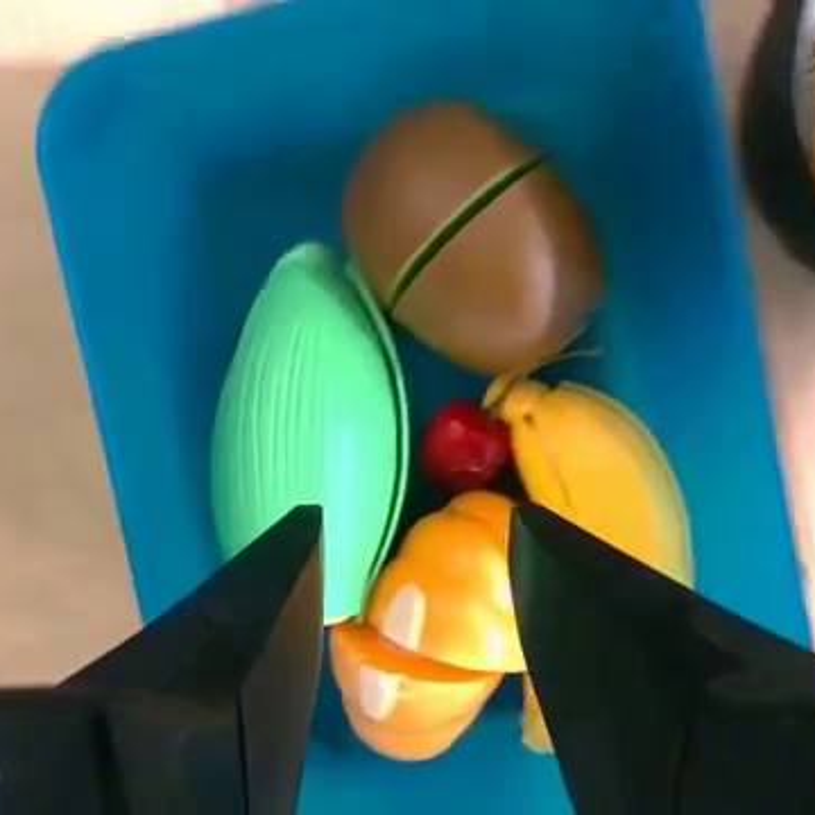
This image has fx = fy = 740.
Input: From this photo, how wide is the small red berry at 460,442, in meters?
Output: around 0.022 meters
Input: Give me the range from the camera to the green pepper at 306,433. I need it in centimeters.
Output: around 16.4 centimeters
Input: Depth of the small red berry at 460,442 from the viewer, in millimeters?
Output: around 184 millimeters
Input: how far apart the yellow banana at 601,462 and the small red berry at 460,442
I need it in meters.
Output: around 0.034 meters
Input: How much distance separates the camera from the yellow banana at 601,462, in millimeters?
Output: around 169 millimeters
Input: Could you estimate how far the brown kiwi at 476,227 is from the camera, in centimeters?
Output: around 15.0 centimeters
